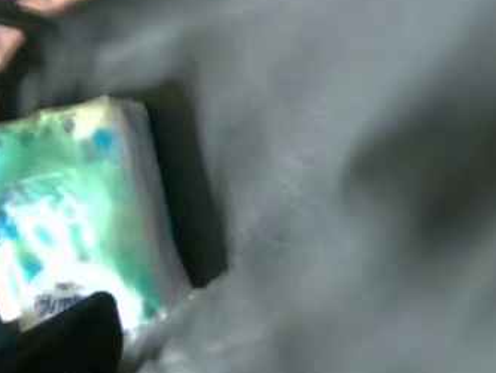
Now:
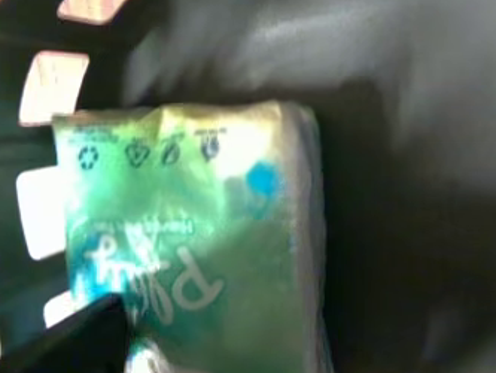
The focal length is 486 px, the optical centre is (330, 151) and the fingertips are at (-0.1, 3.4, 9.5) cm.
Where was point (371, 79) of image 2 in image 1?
[176, 78]
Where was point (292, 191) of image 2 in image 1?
[123, 144]
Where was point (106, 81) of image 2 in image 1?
[6, 104]
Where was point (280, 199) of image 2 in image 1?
[115, 149]
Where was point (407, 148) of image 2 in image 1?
[204, 117]
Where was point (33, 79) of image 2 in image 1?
out of view
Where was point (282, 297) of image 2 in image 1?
[127, 207]
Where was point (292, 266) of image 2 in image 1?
[130, 188]
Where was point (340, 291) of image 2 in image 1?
[183, 216]
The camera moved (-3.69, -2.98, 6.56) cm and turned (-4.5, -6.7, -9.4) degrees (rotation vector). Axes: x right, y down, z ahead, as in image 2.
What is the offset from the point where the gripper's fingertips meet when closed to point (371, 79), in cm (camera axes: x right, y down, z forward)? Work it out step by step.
In image 1: (176, 78)
Lens distortion: small
With the camera's turn undone = (176, 78) rotated by (4.5, 6.7, 9.4) degrees = (251, 22)
Disparity in x = 251 - 371 = -120 px
Pixels from centre = 251 - 330 = -79 px
Depth = (focal length · move right - pixels from centre · move ahead) / disparity = (486 · (-3.69) - (-79) · 6.56) / (-120) = (-1793.34 - (-518.24)) / (-120) = -1275.1 / (-120) = 10.6 cm
Right of the camera = (x - centre x) · depth / focal length = (371 - 330) · 10.6 / 486 = 0.9 cm
Down from the camera = (y - centre y) · depth / focal length = (79 - 151) · 10.6 / 486 = -1.6 cm
Offset = (right, down, depth) - fingertips = (0.9, -1.6, 10.6) - (-0.1, 3.4, 9.5) = (1.0, -5.0, 1.1) cm
Would closing now pinch that exact spot? no
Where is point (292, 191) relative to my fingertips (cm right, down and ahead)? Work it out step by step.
In image 1: (123, 144)
Lens distortion: small
With the camera's turn undone = (123, 144) rotated by (4.5, 6.7, 9.4) degrees = (193, 79)
Disparity in y = 79 - 191 = -112 px
Pixels from centre = 79 - 151 = -72 px
Depth = (focal length · move down - pixels from centre · move ahead) / disparity = (486 · (-2.98) - (-72) · 6.56) / (-112) = (-1448.28 - (-472.32)) / (-112) = -975.96 / (-112) = 8.7 cm
Right of the camera = (x - centre x) · depth / focal length = (292 - 330) · 8.7 / 486 = -0.7 cm
Down from the camera = (y - centre y) · depth / focal length = (191 - 151) · 8.7 / 486 = 0.7 cm
Offset = (right, down, depth) - fingertips = (-0.7, 0.7, 8.7) - (-0.1, 3.4, 9.5) = (-0.6, -2.7, -0.8) cm
Would closing now pinch that exact spot? no
